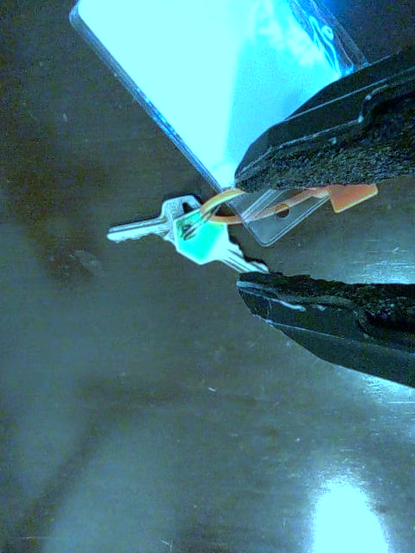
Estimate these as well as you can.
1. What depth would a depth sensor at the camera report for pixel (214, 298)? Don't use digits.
one hundred forty-seven millimetres
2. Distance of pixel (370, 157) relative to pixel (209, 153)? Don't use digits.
sixty-six millimetres
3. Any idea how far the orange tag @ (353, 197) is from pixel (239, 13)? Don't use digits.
sixty-seven millimetres
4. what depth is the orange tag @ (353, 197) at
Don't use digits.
one hundred fifteen millimetres
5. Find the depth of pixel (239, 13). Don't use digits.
one hundred eight millimetres
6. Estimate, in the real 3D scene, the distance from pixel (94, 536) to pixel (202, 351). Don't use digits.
one hundred seventy-one millimetres
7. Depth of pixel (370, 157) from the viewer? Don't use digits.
seventy-seven millimetres
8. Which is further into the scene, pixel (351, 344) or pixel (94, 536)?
pixel (94, 536)
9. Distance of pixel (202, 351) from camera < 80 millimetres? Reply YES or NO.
NO
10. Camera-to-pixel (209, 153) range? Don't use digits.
one hundred thirty millimetres
